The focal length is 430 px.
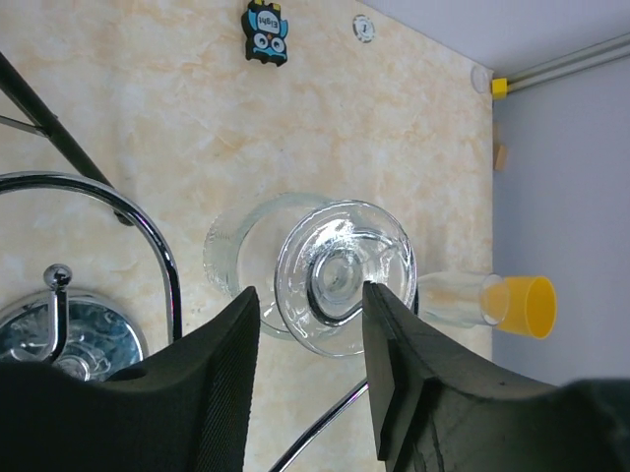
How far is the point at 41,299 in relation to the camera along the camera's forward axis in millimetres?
370

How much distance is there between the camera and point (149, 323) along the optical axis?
1.407ft

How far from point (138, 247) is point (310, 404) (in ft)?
0.956

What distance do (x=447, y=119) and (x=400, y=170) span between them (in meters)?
0.157

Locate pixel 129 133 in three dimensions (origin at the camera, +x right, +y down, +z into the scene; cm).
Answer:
(-18.6, -10.3, 42.4)

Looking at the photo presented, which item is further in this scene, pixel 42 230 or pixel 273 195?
pixel 273 195

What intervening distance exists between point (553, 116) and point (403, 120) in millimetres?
338

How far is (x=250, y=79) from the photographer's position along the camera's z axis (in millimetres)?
505

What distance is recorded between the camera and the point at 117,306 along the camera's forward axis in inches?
15.88

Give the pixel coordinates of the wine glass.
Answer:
(333, 242)

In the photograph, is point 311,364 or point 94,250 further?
point 311,364

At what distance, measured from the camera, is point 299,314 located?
5.71 inches

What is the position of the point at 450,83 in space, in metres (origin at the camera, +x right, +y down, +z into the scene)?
(0.235, -0.266, 0.736)

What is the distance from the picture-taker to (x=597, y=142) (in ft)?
2.391

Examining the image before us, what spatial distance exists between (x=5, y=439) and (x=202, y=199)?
0.451 meters

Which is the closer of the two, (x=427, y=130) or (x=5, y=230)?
(x=5, y=230)

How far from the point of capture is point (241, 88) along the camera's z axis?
1.634 ft

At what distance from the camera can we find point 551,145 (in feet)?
2.599
